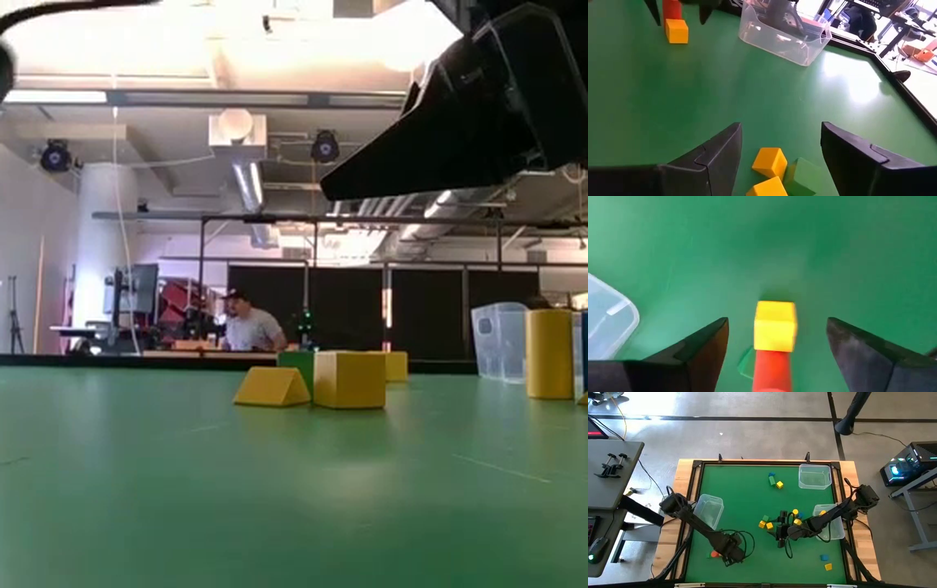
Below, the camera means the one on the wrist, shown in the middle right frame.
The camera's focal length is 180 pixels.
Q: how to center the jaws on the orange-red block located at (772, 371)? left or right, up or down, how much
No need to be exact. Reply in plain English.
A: Move the gripper 0.00 meters left and 0.03 meters down.
